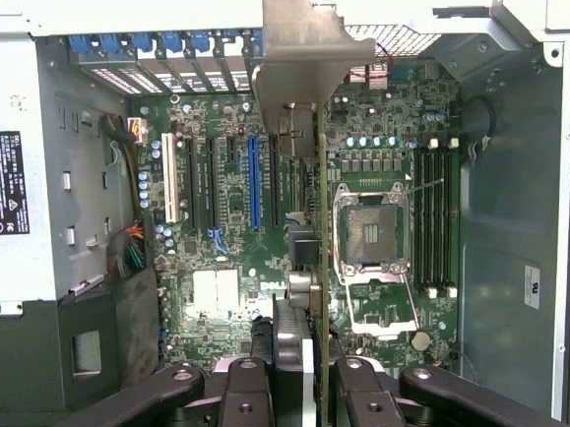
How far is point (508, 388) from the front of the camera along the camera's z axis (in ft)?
1.029

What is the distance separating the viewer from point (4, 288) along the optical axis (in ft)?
0.784

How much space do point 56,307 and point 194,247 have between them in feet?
0.519

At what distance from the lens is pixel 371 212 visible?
1.280ft

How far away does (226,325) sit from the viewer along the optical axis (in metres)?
0.394

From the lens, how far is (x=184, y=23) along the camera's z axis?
22.8cm

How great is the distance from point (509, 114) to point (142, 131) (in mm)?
314

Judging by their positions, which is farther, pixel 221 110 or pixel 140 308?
pixel 221 110

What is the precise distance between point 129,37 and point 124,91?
9.6cm

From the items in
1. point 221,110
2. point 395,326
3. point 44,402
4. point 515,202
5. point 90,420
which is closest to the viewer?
point 90,420

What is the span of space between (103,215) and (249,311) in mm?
169

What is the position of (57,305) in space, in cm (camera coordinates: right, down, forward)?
(-14.6, 5.9, 24.2)

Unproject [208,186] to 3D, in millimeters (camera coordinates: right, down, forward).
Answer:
(-76, -27, 382)

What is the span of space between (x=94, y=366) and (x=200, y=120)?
0.770ft

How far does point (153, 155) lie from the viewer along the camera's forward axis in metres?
0.373

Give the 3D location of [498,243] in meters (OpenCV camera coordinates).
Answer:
(0.181, 0.026, 0.331)

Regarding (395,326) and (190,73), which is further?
(395,326)

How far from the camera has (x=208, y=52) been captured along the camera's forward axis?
270 millimetres

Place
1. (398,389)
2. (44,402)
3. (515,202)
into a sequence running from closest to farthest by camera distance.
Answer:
(398,389) < (44,402) < (515,202)

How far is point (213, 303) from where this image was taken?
389mm

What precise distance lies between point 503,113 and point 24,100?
347mm

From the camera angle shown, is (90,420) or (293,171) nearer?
(90,420)

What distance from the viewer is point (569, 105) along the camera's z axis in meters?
0.243
